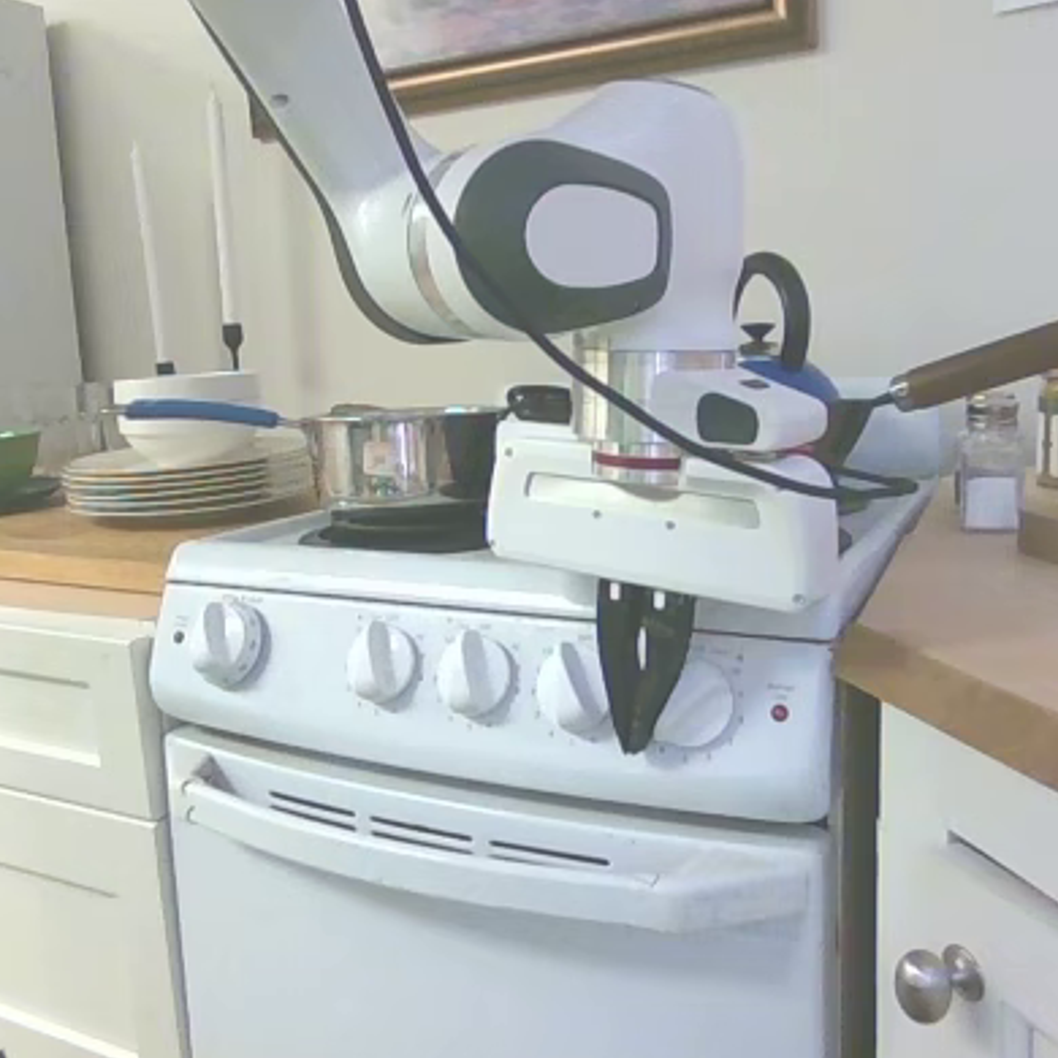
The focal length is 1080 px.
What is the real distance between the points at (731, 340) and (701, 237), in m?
0.056
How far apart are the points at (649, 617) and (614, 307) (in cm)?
17.6
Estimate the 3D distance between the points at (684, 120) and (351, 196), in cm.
17.2
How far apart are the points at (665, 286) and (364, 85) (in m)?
0.185
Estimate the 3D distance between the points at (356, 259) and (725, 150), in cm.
19.4
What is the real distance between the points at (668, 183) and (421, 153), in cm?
13.7
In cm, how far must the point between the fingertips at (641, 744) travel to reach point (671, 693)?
3.5
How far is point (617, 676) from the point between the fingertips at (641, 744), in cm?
4.3
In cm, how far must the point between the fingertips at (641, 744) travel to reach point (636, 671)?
4.7
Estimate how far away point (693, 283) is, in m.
0.524
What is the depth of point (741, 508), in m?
0.528
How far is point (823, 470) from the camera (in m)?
0.529
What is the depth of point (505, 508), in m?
0.618
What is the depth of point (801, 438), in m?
0.512
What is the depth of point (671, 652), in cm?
57.5
